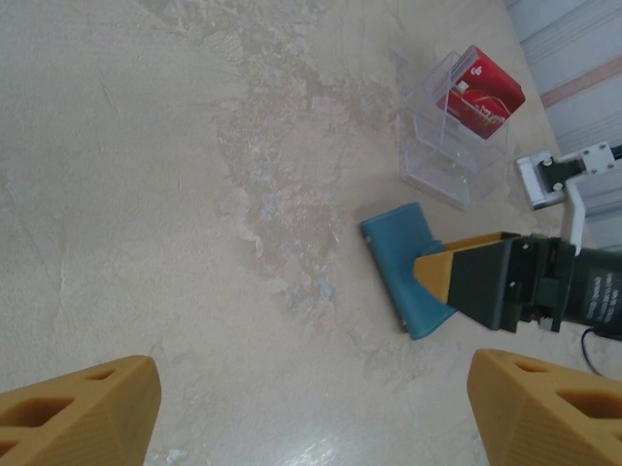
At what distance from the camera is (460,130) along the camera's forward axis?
0.431 metres

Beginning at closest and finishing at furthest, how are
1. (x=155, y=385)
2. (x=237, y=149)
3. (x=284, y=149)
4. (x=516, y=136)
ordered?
(x=155, y=385)
(x=237, y=149)
(x=284, y=149)
(x=516, y=136)

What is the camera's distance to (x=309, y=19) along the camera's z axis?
0.347 metres

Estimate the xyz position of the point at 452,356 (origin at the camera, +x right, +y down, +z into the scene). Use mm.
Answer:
(134, 116, 347)

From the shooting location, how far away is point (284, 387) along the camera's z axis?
24.4 centimetres

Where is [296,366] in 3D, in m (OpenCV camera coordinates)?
(-0.007, 0.091, 0.254)

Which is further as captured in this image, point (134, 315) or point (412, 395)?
point (412, 395)

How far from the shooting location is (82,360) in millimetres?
186

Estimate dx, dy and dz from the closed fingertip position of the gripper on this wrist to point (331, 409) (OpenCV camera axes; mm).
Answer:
(16, 89, 167)

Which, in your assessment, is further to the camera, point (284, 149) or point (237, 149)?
point (284, 149)

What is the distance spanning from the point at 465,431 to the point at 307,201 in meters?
0.248

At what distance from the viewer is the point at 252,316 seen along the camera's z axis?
0.244 metres

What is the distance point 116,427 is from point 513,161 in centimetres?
56.7

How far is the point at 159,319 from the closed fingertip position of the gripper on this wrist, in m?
0.145

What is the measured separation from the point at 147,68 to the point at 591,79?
0.723m

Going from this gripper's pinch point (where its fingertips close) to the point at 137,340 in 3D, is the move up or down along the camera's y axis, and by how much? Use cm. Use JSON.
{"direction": "down", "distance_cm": 2.5}

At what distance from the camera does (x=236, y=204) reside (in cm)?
25.7

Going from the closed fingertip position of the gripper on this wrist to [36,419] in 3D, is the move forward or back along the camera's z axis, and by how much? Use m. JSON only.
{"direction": "back", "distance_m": 0.021}

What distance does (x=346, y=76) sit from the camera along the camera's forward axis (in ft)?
1.173

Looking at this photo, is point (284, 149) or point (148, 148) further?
point (284, 149)

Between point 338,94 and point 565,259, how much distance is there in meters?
0.223

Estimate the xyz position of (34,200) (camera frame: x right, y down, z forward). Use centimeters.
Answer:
(-13.9, -1.5, 19.1)

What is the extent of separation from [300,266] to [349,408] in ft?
0.351

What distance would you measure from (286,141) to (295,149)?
0.010 meters

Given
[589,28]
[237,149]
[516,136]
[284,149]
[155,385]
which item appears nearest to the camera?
[155,385]

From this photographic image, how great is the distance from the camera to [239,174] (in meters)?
0.264

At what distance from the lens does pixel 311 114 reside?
31.8 centimetres
